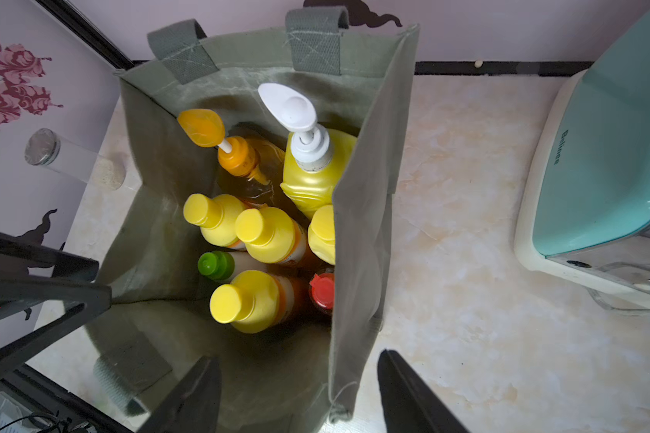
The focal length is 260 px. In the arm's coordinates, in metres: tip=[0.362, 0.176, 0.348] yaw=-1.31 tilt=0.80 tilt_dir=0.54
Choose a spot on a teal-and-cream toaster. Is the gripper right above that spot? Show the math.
Teal-and-cream toaster: at (597, 179)
Where the gripper would land: (359, 321)
Gap right in the picture ≈ 0.244 m
Gap up in the picture ≈ 0.131 m
Picture right, in the arm's axes = (cos(yaw), sin(yaw)) = (cos(-1.31), sin(-1.31)) = (0.258, -0.966)
Picture up, in the arm's axes = (-sin(yaw), cos(yaw)) = (0.966, 0.258)
Move = gap right × picture right + gap up × picture up = 0.244 × (0.258, -0.966) + 0.131 × (0.966, 0.258) = (0.189, -0.202) m
New position = tip + move = (0.362, 0.176) + (0.189, -0.202) = (0.551, -0.026) m
Distance to move = √(0.189² + (-0.202)²) = 0.277 m
Lined up (within 0.02 m)? 0.277 ≥ 0.02, so no
